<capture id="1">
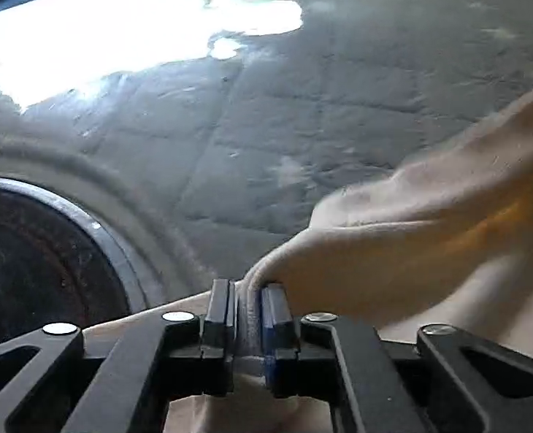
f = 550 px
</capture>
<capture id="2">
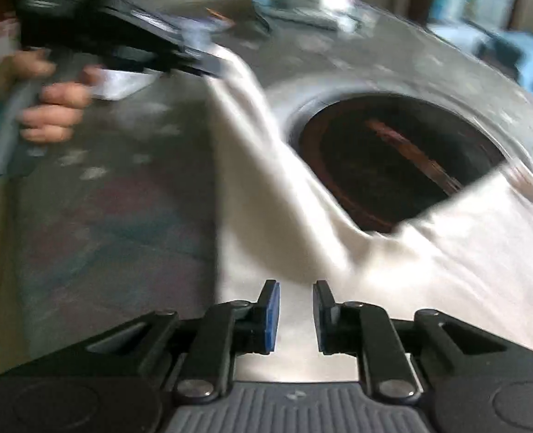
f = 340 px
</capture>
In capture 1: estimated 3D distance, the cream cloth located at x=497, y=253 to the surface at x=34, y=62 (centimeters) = 30.5
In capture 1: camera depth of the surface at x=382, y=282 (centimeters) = 16.5
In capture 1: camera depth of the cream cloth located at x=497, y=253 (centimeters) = 18.2
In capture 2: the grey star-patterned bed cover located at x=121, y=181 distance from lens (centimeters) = 25.1
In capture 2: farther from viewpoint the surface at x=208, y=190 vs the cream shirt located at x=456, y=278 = surface at x=208, y=190
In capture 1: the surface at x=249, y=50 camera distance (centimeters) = 33.4
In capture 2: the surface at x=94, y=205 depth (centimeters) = 23.6
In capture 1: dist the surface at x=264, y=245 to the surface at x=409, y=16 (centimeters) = 25.1
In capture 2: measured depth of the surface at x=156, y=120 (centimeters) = 30.1
